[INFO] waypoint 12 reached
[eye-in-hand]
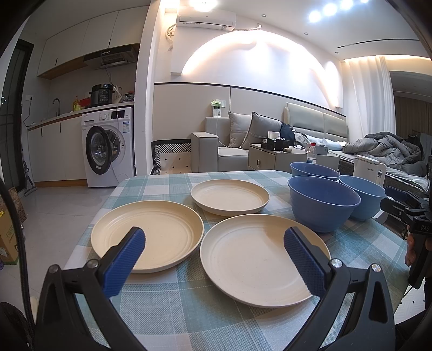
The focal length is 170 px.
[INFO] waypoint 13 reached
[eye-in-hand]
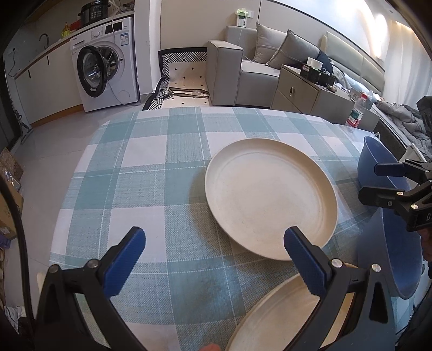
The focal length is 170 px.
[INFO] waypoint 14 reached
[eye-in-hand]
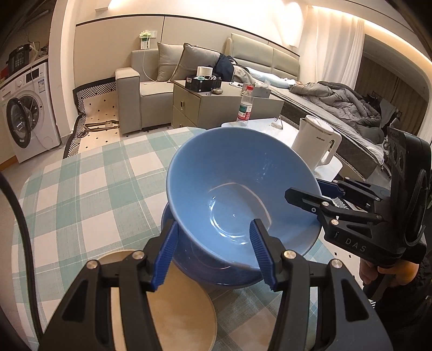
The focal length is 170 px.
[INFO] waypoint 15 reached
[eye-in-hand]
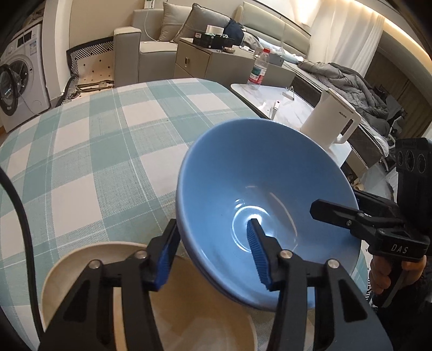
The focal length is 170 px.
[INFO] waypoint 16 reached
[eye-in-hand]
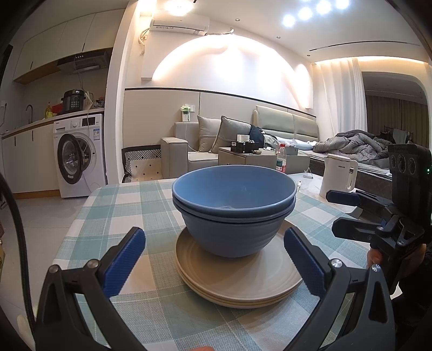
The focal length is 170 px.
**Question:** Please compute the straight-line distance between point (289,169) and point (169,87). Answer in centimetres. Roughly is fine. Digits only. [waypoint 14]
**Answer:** 147

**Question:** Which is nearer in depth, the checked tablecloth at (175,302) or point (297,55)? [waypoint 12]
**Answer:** checked tablecloth at (175,302)

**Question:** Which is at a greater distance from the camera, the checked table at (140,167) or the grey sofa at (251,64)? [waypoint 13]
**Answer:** grey sofa

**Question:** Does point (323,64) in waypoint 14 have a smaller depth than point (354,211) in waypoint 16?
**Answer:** No.

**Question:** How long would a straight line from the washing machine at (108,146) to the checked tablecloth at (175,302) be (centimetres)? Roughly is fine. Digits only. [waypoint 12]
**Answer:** 146

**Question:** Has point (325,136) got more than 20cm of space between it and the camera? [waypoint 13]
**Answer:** Yes.

